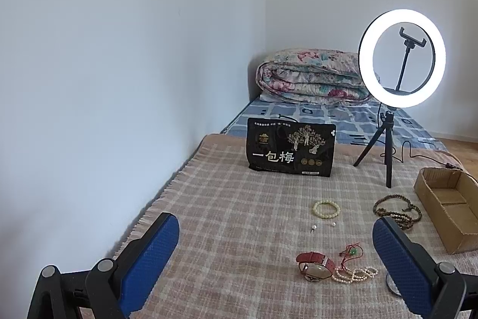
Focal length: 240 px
(1) To photograph it on a seamless paper sweep, which of the black snack bag at column 280, row 145 or the red-strap watch would need the shorter sheet?
Solution: the red-strap watch
(2) Which would take less wrapping paper to cover completely, the black snack bag at column 280, row 145 or the red-strap watch?
Solution: the red-strap watch
